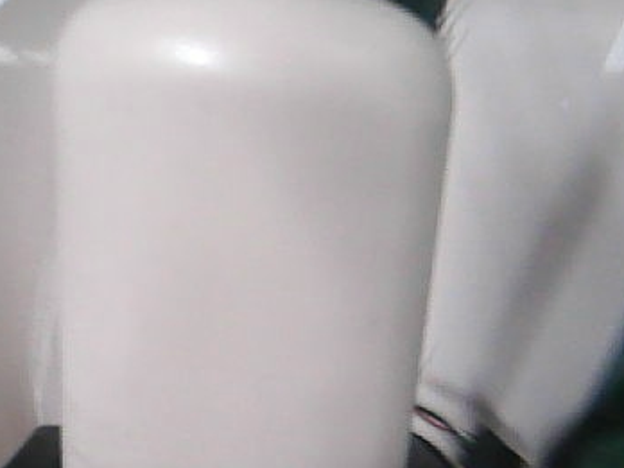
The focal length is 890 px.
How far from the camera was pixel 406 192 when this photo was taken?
8.6 cm

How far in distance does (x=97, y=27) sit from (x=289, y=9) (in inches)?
0.71

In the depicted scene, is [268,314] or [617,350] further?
[617,350]

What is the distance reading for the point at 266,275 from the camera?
82mm

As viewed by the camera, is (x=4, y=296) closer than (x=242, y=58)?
No

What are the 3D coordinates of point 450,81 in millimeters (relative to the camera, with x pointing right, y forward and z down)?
(14, 92, -15)

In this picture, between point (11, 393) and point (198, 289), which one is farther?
point (11, 393)

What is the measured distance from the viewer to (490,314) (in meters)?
0.231

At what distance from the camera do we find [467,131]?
0.229 m

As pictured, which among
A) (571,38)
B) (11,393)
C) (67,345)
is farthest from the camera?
(11,393)

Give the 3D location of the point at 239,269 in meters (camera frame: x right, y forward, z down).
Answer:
(-0.007, 0.081, 0.003)

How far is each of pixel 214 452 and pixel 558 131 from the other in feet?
0.521

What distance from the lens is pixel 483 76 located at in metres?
0.226

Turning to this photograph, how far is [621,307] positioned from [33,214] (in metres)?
0.149

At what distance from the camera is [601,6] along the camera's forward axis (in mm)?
215

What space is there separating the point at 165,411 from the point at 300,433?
0.044 ft

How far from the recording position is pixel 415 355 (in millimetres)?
97

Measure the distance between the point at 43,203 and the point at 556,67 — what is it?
133mm

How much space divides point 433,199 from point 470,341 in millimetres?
148

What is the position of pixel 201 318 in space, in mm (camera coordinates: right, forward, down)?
(-10, 83, 8)

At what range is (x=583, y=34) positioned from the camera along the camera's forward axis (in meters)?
0.218

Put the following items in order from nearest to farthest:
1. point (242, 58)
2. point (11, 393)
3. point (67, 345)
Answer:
point (242, 58) → point (67, 345) → point (11, 393)

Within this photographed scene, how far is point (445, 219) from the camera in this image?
23.3 cm
